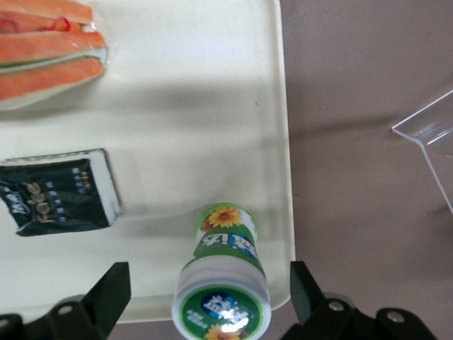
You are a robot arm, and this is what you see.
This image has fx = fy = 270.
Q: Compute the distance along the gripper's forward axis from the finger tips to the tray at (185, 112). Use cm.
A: Ignoring sideways offset, the tray at (185, 112) is ahead of the fingertips along the gripper's axis by 4.6 centimetres.
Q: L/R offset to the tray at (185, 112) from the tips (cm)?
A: The lateral move that lines the hand up with the tray at (185, 112) is 2.1 centimetres left.
